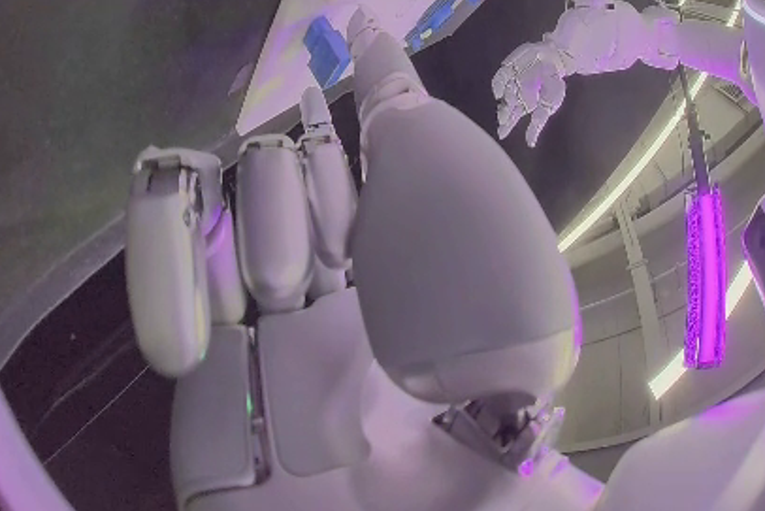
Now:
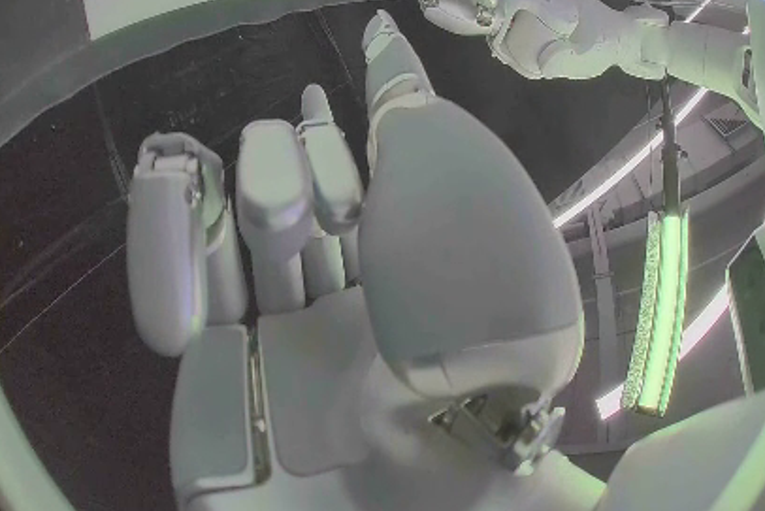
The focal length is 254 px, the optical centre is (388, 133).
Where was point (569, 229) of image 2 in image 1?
[603, 223]
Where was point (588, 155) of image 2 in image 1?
[619, 150]
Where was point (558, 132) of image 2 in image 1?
[591, 135]
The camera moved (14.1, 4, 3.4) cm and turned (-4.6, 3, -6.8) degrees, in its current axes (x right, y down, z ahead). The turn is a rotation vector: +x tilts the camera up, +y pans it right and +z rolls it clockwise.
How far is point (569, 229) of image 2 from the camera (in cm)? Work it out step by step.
Same point in image 1: (603, 223)
Lens distortion: too large to triangulate
Depth ≈ 228.3 cm
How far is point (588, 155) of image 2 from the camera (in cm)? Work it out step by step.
Same point in image 1: (619, 150)
Lens distortion: too large to triangulate
Depth ≈ 104.6 cm
